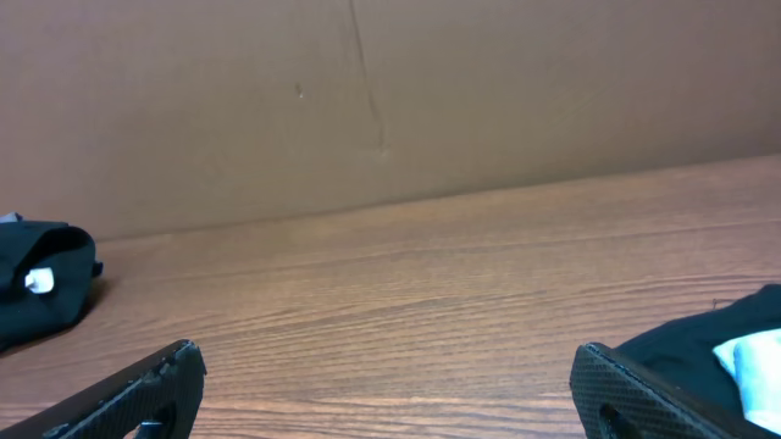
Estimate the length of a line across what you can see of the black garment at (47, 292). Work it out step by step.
Physical size: about 15.1 cm
Opposite edges: (47, 222), (47, 333)
Size in the image = 333 - 222 = 111 px
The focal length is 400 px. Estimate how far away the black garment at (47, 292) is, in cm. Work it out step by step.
Depth = focal length * physical size / size in the image = 400 * 15.1 / 111 = 54.4 cm
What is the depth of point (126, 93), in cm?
60.9
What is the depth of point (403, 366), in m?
0.338
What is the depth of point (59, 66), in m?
0.597
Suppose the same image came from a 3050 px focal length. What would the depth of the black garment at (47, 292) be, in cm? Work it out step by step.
Depth = focal length * physical size / size in the image = 3050 * 15.1 / 111 = 414.9 cm
